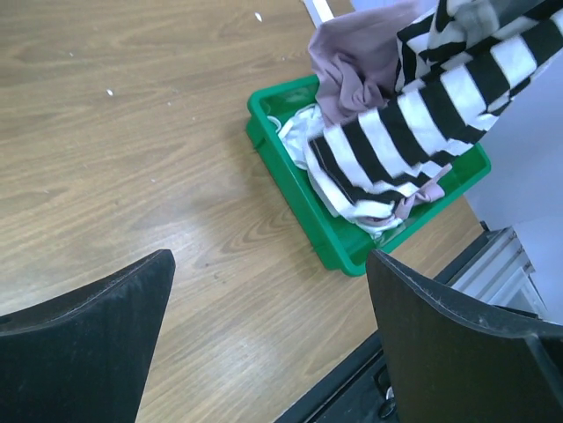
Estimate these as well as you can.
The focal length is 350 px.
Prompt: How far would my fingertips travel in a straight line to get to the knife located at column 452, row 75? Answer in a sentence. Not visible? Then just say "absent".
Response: absent

